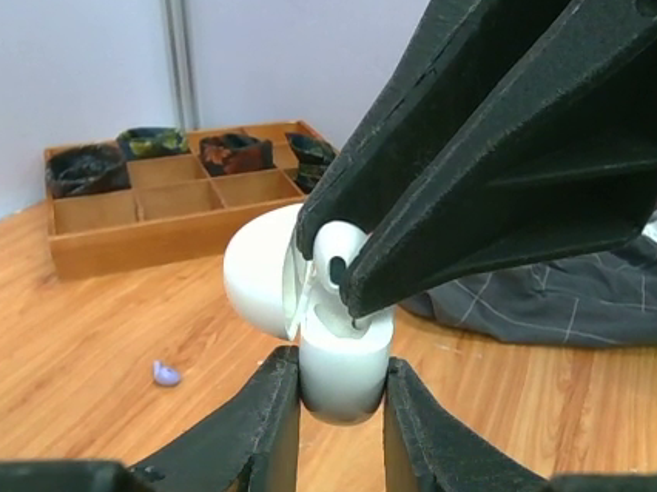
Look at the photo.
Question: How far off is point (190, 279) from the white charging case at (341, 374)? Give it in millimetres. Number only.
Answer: 494

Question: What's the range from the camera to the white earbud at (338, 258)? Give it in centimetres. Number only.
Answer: 12.6

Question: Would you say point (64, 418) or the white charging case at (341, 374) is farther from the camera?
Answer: point (64, 418)

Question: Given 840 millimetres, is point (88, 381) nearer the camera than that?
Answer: yes

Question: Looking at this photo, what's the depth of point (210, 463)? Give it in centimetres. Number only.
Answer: 7.8

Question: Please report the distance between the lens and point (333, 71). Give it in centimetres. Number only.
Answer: 86.1

